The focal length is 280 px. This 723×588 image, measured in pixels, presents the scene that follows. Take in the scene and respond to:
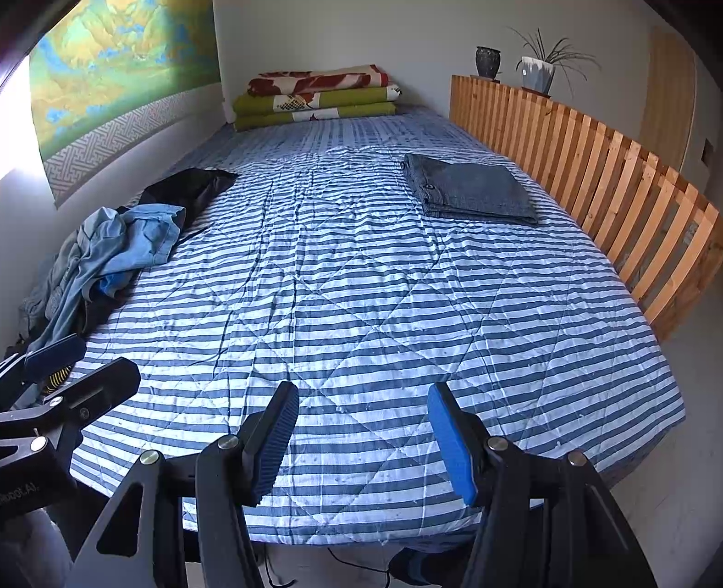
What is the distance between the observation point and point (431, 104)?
159.2cm

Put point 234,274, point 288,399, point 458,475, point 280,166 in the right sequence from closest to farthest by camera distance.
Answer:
point 458,475 < point 288,399 < point 234,274 < point 280,166

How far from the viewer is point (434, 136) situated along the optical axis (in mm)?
1020

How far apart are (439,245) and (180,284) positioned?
0.452 meters

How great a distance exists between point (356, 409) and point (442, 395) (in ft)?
0.615

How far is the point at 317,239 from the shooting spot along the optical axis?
1.565 feet

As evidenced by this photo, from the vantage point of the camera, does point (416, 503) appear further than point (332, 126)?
No

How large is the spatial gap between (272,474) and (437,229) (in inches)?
18.59

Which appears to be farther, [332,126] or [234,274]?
[332,126]

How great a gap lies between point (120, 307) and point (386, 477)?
1.755 ft

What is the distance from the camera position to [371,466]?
0.226m

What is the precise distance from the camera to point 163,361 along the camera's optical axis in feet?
1.021

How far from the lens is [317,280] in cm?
40.4

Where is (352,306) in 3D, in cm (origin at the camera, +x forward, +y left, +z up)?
(36.4, 1.2, -1.6)

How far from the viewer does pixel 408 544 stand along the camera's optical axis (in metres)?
0.171

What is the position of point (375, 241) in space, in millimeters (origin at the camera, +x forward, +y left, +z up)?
(465, -24, 88)

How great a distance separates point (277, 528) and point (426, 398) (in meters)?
0.197

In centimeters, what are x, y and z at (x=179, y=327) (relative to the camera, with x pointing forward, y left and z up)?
(35.4, 27.2, -4.7)

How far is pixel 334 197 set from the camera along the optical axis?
58.1 centimetres

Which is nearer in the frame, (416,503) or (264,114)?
(416,503)

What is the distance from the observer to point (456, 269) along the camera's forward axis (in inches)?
16.12

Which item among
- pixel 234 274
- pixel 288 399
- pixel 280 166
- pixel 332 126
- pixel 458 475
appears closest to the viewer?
pixel 458 475

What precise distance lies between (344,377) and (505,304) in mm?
242
